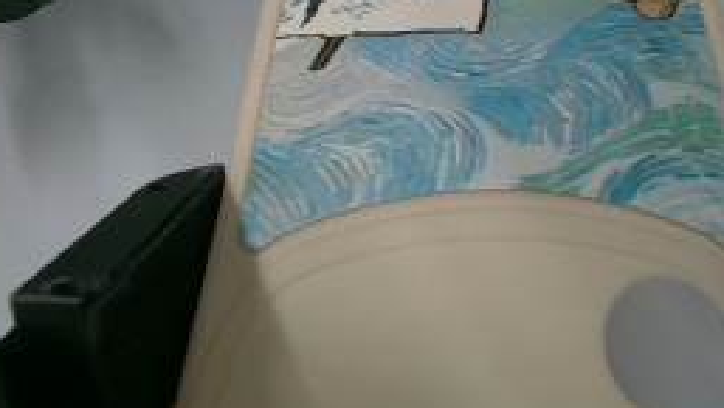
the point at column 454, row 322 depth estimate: 7.3 centimetres
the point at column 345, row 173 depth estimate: 8.2 centimetres
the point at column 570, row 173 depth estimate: 7.6 centimetres
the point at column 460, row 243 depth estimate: 7.5 centimetres
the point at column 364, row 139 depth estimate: 8.2 centimetres
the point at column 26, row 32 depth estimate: 23.3 centimetres
